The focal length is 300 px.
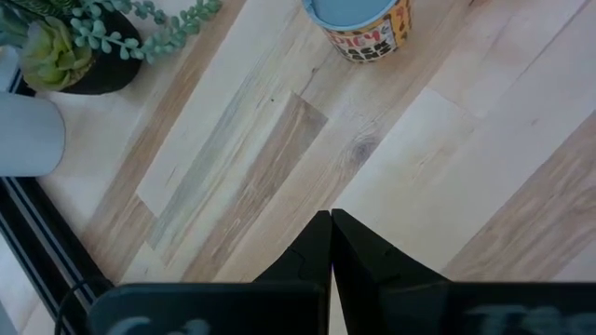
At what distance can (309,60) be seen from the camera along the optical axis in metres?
0.247

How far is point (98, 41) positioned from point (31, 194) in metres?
0.242

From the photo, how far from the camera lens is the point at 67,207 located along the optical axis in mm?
370

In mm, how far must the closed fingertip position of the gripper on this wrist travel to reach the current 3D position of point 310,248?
37

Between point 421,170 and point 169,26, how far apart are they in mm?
277

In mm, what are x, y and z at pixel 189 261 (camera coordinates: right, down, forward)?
(-109, 88, 293)

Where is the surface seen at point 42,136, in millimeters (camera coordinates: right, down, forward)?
(-306, -41, 353)

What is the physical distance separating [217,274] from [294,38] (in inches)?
8.71

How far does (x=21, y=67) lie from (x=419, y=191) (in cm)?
35.3

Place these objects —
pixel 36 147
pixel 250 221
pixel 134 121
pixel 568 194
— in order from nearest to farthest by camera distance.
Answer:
pixel 568 194
pixel 250 221
pixel 134 121
pixel 36 147

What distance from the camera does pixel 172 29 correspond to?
0.290 metres

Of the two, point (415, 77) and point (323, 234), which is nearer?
point (323, 234)

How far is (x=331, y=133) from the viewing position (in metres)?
0.239

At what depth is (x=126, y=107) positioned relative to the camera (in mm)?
331

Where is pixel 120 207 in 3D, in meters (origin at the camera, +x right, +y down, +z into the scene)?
(-0.200, 0.040, 0.333)

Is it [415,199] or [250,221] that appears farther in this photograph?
[250,221]

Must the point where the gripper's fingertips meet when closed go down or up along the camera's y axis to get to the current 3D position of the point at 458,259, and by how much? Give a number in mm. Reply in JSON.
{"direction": "down", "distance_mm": 41}

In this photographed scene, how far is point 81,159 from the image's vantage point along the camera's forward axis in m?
0.360

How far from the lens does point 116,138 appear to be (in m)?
0.337

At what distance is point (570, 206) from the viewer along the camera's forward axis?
7.07 inches

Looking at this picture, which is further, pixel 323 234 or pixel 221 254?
pixel 221 254

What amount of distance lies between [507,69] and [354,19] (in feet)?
0.351

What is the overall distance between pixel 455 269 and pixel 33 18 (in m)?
0.397

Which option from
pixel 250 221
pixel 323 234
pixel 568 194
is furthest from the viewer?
pixel 250 221

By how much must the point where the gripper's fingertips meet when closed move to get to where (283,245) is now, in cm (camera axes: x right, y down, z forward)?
(-2.5, 4.4, 14.4)

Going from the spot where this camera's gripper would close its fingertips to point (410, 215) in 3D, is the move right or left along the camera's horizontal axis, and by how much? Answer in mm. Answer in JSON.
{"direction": "right", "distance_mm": 68}

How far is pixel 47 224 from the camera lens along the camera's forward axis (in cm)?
35.4
